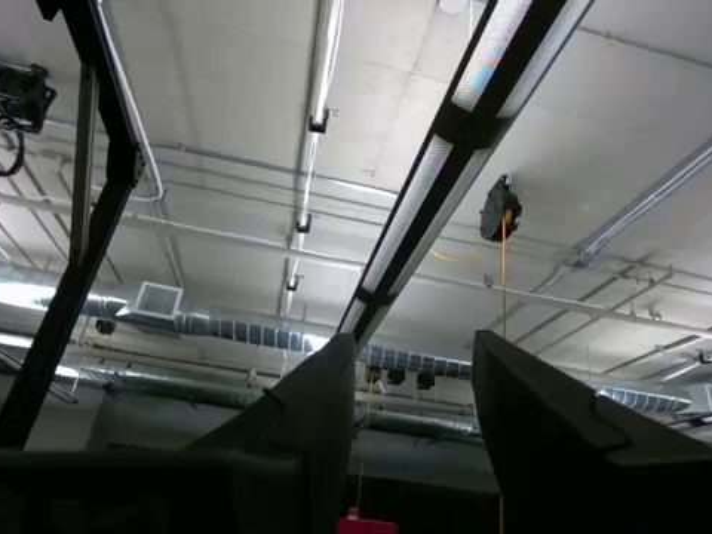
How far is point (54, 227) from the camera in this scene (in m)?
3.57

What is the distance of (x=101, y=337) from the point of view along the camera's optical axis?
197.71 inches

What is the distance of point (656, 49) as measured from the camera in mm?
2004

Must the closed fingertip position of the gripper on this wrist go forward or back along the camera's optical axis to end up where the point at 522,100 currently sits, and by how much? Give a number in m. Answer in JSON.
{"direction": "forward", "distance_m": 1.164}

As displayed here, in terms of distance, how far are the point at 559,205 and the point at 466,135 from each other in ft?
6.03

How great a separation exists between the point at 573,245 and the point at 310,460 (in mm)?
3545

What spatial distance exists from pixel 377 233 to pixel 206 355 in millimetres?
2801

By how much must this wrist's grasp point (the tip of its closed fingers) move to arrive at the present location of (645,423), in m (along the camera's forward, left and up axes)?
(-0.045, -0.027, -0.002)

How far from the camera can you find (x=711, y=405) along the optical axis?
14.839 feet

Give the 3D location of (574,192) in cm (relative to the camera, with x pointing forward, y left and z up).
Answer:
(282.5, -130.1, 44.5)

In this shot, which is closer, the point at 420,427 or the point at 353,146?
the point at 353,146

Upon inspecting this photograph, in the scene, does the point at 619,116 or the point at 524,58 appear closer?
the point at 524,58

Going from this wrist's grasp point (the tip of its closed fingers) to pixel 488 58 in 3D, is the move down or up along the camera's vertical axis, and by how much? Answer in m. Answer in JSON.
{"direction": "up", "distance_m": 0.528}

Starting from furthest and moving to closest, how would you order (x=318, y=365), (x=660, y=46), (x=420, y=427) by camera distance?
(x=420, y=427), (x=660, y=46), (x=318, y=365)

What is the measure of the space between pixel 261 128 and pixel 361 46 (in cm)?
77.5

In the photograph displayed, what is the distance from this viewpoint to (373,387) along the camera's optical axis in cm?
534.6

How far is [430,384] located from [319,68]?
3.80 meters

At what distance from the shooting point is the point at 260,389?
17.155 ft

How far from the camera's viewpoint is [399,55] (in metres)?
2.14

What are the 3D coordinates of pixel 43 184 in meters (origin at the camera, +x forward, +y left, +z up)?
(3.246, 2.100, 0.553)

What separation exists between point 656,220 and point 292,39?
2.41 m

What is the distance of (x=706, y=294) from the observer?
353.8cm

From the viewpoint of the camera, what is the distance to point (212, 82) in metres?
2.40

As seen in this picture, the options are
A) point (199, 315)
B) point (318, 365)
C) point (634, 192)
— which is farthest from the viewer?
point (199, 315)

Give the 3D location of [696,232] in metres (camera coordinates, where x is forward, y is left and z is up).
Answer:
(2.986, -2.162, 0.221)

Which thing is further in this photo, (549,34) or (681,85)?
(681,85)

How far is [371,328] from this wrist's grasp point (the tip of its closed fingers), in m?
2.65
